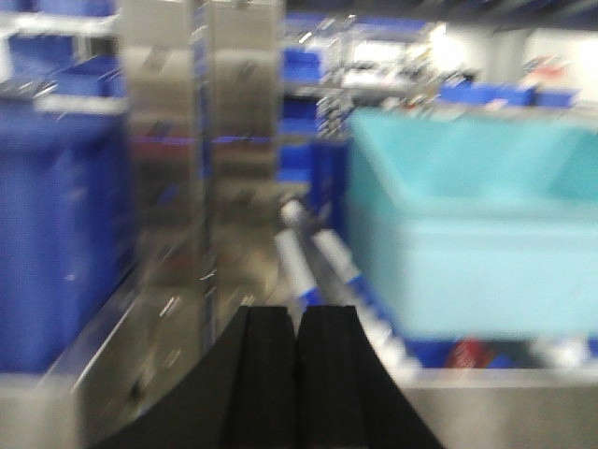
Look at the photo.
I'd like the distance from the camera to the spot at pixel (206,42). Roughly 286 mm
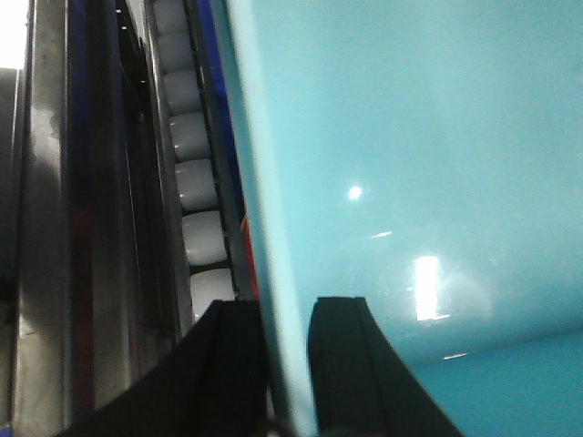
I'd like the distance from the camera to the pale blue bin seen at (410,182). Roughly 207 mm
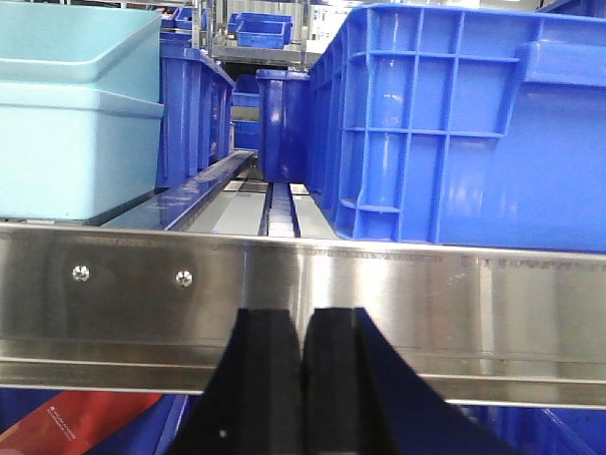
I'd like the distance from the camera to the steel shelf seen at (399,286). Roughly 288 mm
